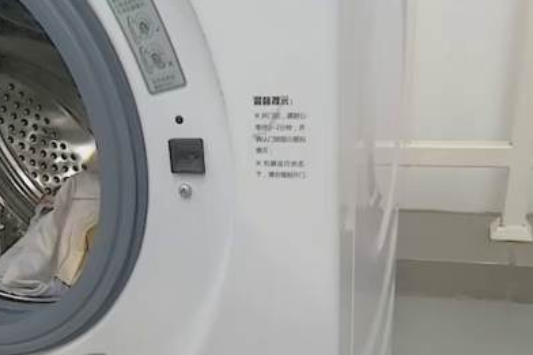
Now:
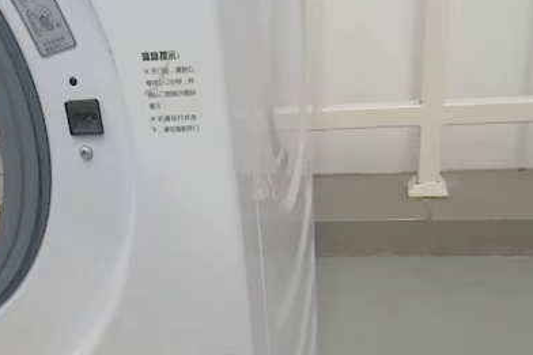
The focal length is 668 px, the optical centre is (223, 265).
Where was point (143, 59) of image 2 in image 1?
[255, 103]
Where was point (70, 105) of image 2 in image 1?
[173, 142]
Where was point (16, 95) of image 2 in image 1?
[121, 129]
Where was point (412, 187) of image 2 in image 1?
[495, 229]
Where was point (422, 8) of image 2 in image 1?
[518, 48]
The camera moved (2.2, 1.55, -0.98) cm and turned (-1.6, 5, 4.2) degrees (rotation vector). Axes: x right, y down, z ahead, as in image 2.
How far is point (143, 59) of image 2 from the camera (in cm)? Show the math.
Match in image 1: (255, 103)
Lens distortion: small
Without the rotation = (255, 103) rotated by (1.6, -5, -4.2) degrees = (184, 83)
Parallax in x = 184 − 143 = 41 px
Pixels from centre = 184 − 223 = -39 px
Depth = (focal length × move right − pixels from centre × move ahead) ÷ parallax = (668 × 2.2 − (-39) × (-0.98)) ÷ 41 = (1469.6 − 38.22) ÷ 41 = 1431.38 ÷ 41 = 34.9 cm
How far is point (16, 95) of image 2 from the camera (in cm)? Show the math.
Match in image 1: (121, 129)
Lens distortion: small
Without the rotation = (121, 129) rotated by (1.6, -5, -4.2) degrees = (49, 117)
Parallax in x = 49 − 16 = 33 px
Pixels from centre = 49 − 223 = -174 px
Depth = (focal length × move right − pixels from centre × move ahead) ÷ parallax = (668 × 2.2 − (-174) × (-0.98)) ÷ 33 = (1469.6 − 170.52) ÷ 33 = 1299.08 ÷ 33 = 39.4 cm
